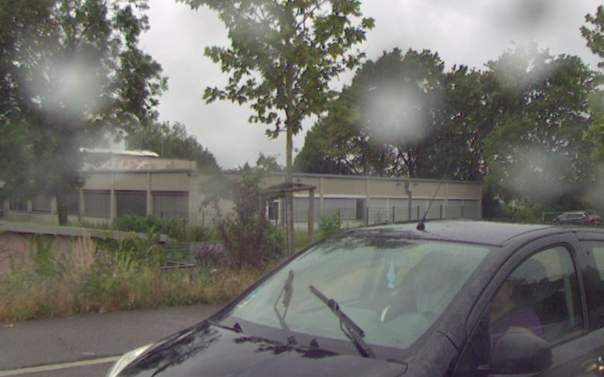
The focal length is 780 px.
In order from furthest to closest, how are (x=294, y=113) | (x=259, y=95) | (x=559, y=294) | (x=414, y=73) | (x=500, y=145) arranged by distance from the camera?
(x=414, y=73), (x=500, y=145), (x=294, y=113), (x=259, y=95), (x=559, y=294)

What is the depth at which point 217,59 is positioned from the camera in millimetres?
13790

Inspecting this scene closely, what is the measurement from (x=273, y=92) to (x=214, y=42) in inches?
52.7

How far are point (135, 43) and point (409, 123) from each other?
43.7 m

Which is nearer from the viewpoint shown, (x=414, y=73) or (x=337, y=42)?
(x=337, y=42)

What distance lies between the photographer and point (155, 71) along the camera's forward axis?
38.1m

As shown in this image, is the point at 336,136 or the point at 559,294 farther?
the point at 336,136

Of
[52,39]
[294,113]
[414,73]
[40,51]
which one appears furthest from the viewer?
[414,73]

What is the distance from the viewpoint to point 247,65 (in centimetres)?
1348

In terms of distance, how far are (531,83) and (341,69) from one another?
184ft

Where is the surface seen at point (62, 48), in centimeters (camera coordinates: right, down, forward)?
(-1097, -618, 3505)

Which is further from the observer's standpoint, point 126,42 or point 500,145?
point 500,145

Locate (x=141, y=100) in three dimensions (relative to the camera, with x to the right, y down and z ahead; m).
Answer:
(-7.75, -4.09, 36.97)

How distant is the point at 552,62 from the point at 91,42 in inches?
1669

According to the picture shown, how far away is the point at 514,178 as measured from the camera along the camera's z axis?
6328cm

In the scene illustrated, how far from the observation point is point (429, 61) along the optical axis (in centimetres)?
7411

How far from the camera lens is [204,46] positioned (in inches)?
530

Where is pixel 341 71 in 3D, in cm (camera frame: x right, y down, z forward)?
(64, -190, 1319)

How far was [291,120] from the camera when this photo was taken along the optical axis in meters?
12.6

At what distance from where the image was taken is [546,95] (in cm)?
6383

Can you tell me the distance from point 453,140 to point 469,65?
32.8 ft

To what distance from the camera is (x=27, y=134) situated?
31220mm

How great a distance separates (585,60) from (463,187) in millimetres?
14570
